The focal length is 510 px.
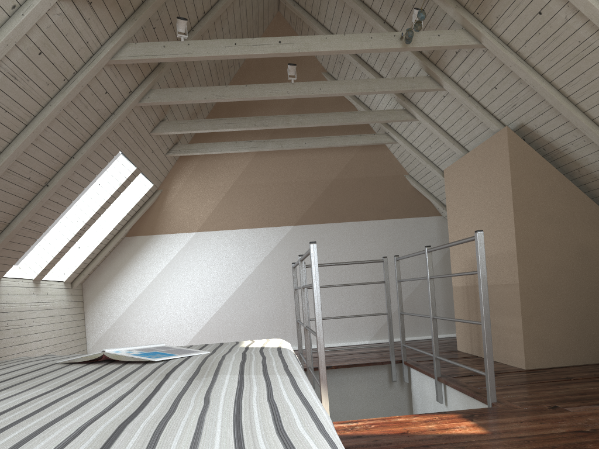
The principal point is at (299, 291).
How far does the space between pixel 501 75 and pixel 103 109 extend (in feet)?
7.71

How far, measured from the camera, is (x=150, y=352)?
118 centimetres

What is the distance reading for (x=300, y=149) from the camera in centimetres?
490

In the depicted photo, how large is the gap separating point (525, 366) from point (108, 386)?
2.98m

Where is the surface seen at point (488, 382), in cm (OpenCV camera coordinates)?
(90, 44, 245)

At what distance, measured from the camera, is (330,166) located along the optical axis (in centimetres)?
503

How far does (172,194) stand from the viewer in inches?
198

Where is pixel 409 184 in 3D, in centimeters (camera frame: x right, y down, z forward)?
(112, -109, 523)

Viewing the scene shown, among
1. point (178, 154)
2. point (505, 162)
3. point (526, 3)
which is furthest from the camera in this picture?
point (178, 154)

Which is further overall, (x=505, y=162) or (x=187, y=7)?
(x=505, y=162)

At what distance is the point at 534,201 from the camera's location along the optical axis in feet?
10.7

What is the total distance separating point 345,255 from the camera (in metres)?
5.41

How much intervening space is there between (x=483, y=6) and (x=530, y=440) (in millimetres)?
2155

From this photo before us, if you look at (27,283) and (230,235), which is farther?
(230,235)

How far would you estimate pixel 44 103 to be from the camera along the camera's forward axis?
2.56 metres

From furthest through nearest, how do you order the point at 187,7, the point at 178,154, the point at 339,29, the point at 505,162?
the point at 178,154
the point at 339,29
the point at 505,162
the point at 187,7

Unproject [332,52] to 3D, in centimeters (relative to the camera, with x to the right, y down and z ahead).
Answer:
(18, -129, 278)

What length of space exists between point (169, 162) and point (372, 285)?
7.77ft

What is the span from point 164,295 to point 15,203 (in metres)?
2.33

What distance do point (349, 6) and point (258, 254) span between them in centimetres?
255

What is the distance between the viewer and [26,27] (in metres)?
2.05

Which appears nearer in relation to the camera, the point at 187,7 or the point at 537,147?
the point at 187,7

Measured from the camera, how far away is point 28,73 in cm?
231
